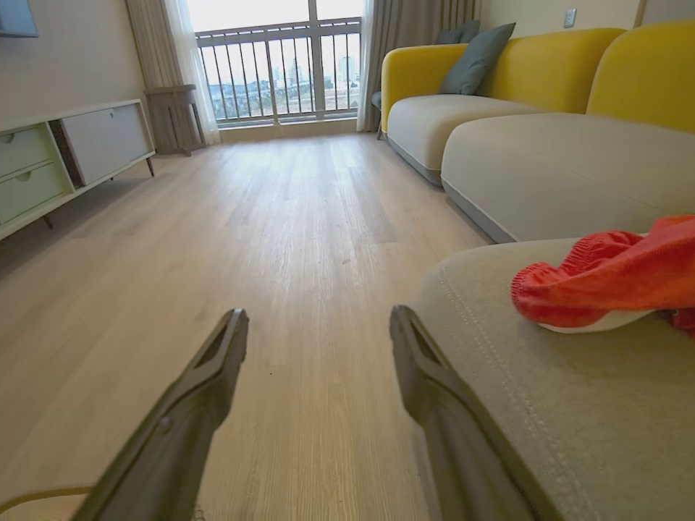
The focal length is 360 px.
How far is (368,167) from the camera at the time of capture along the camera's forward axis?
2.26 meters

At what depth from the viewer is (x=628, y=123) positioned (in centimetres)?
110.5

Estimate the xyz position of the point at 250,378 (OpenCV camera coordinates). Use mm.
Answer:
(-211, 259, 767)

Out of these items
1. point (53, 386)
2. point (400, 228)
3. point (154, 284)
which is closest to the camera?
point (53, 386)

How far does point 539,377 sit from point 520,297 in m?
0.06

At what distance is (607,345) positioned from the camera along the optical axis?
0.30 meters

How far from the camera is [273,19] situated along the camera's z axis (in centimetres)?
335.0

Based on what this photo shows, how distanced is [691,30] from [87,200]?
2.84 metres

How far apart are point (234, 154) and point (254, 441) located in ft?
9.03

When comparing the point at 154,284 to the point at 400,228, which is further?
the point at 400,228

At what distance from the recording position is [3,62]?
1562 millimetres

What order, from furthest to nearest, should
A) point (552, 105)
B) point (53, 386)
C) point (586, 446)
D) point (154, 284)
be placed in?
point (552, 105)
point (154, 284)
point (53, 386)
point (586, 446)

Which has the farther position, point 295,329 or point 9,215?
point 9,215

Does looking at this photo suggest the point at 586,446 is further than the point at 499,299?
No

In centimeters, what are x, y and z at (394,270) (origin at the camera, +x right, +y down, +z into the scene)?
(14.6, 3.2, 114.9)

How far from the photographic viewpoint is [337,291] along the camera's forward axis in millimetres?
1052

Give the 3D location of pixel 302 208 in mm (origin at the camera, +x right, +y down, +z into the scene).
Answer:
(-213, -245, 1697)

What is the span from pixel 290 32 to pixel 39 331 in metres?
3.45

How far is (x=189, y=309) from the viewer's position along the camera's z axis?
1.01 metres

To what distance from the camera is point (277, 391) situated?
73.5cm

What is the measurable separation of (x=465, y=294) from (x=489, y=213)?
866 millimetres

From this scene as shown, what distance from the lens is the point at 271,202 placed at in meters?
1.80

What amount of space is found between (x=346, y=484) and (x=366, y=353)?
29.9 centimetres
